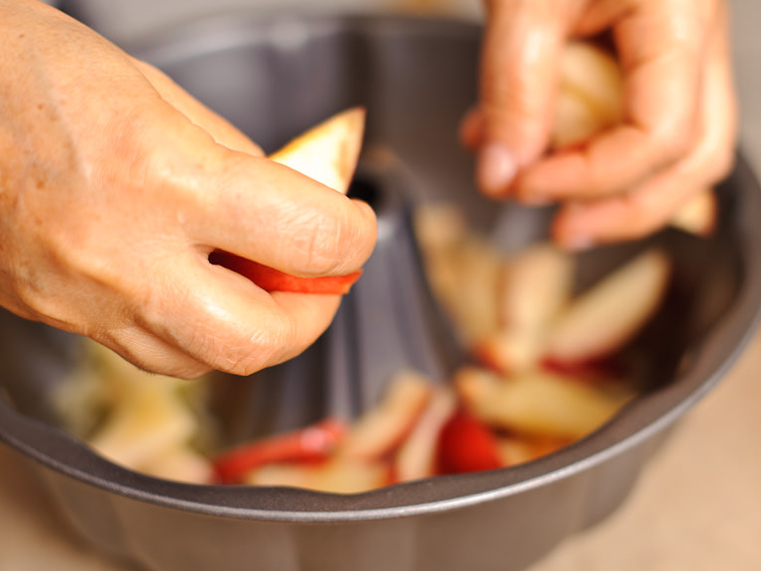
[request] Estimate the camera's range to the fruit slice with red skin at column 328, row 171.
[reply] 34 cm or so.
